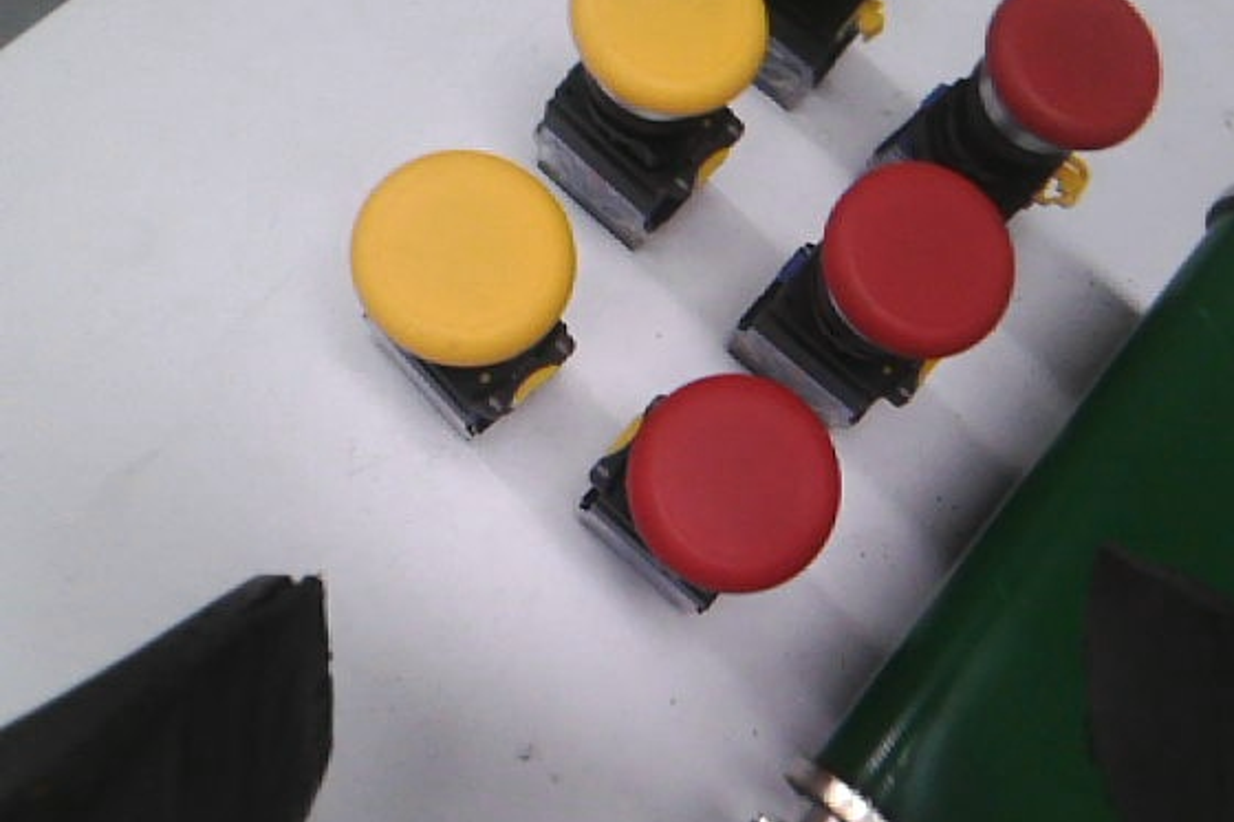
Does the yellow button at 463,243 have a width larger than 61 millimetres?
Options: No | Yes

No

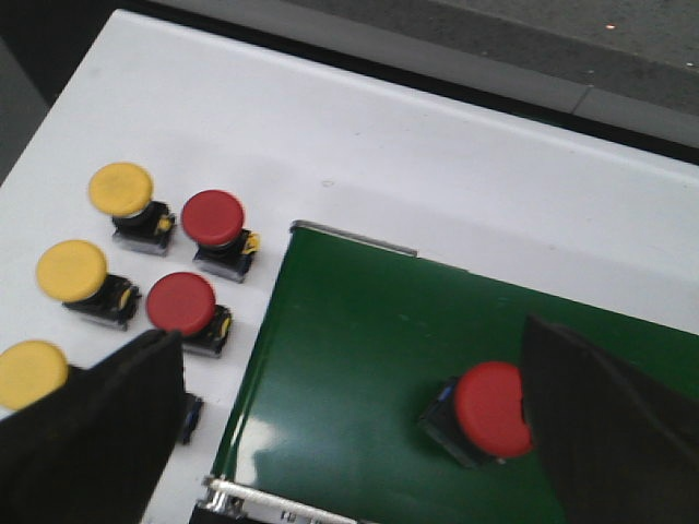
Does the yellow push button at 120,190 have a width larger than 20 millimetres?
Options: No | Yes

Yes

